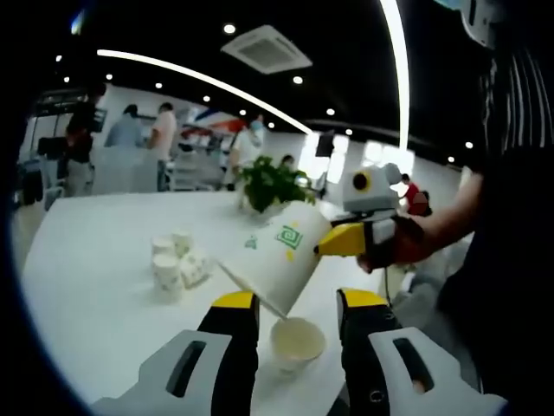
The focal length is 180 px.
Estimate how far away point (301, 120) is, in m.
4.984
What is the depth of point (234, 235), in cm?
67.0
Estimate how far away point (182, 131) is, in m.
3.994
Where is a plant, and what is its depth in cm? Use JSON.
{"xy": [270, 182], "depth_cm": 78.1}
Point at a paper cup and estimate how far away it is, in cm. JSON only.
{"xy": [273, 263], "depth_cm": 11.9}
